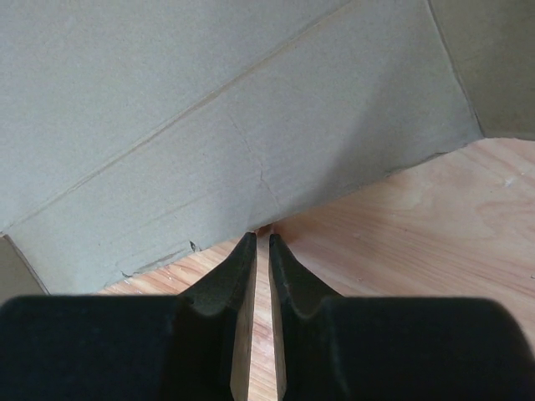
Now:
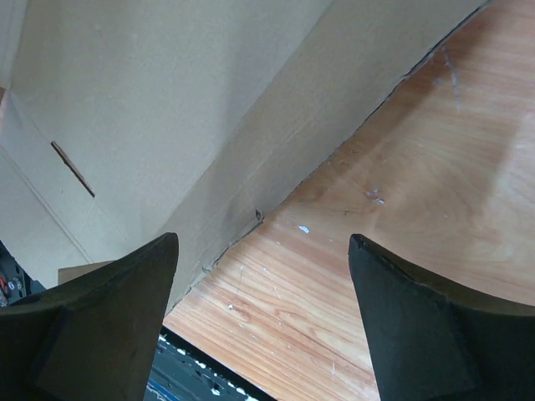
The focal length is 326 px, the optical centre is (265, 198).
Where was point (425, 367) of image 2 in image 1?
on the gripper
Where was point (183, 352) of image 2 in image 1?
hidden
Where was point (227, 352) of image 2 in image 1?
hidden
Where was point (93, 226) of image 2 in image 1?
out of view
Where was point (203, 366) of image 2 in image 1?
hidden
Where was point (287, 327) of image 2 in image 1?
[178, 282]
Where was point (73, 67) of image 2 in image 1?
out of view
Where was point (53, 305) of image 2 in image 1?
on the gripper
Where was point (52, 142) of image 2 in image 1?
out of view
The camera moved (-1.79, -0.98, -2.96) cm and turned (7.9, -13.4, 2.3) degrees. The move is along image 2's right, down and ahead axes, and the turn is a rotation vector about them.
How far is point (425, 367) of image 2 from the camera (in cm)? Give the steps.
Same point in image 1: it moves with the camera, so can't triangulate
Depth ≈ 7.9 cm
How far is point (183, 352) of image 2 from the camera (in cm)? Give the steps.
Same point in image 1: hidden, so can't triangulate
Depth ≈ 26.7 cm
